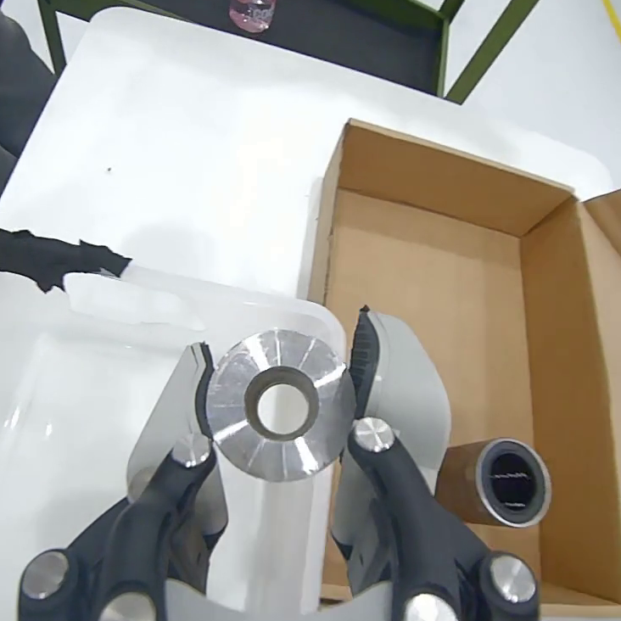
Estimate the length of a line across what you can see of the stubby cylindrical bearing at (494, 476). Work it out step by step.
Actual size: about 4.9 cm
Edge pixels: (490, 524), (498, 439)
Apparent size = sqrt((498 - 490)^2 + (524 - 439)^2) = 85 px
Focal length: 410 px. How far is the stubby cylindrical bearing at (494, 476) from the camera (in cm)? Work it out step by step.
Depth = focal length * actual size / apparent size = 410 * 4.9 / 85 = 23.6 cm
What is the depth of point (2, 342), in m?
0.257
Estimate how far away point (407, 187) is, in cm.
35.6
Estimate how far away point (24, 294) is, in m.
0.234
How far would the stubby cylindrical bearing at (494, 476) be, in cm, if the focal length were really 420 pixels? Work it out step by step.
Depth = focal length * actual size / apparent size = 420 * 4.9 / 85 = 24.2 cm
